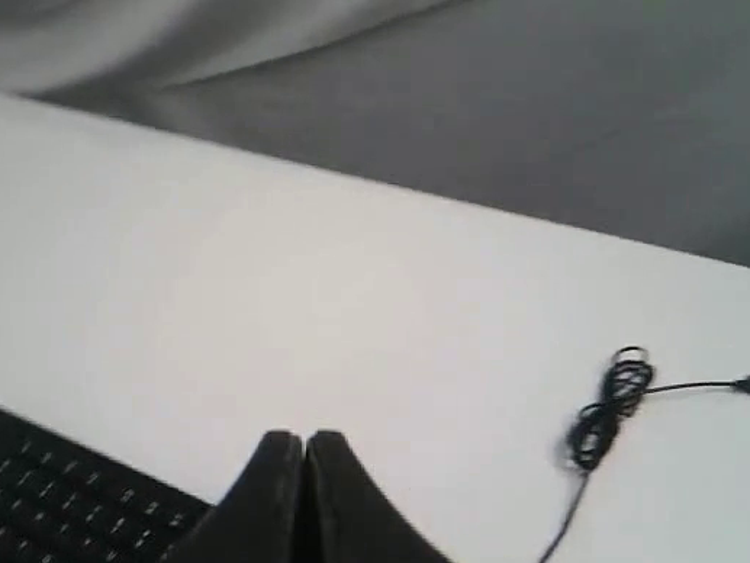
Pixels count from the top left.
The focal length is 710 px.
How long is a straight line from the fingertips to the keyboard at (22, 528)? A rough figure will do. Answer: 14 in.
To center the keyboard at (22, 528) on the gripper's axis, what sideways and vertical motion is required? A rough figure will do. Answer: Left 6 in, down 8 in.
